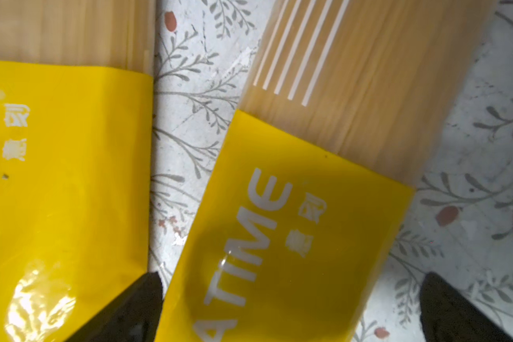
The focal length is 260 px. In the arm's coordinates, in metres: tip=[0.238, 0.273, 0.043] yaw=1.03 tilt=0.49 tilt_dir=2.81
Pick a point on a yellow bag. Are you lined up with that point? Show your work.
Yellow bag: pixel (335, 152)
Going straight down, the gripper lands at: (288, 281)
Error right in the picture: about 0.017 m
Error up in the picture: about 0.045 m
Picture right, in the arm's axes = (cos(yaw), sin(yaw)) = (cos(1.03), sin(1.03)) = (0.515, 0.857)
Picture up, in the arm's axes = (-sin(yaw), cos(yaw)) = (-0.857, 0.515)
Move = error right * picture right + error up * picture up = 0.017 * (0.515, 0.857) + 0.045 * (-0.857, 0.515) = (-0.030, 0.038) m
New position = tip + move = (0.238, 0.273) + (-0.030, 0.038) = (0.208, 0.311) m
Length of the move = sqrt((-0.030)^2 + 0.038^2) = 0.048 m
Lined up (within 0.02 m)? 0.048 >= 0.02, so no
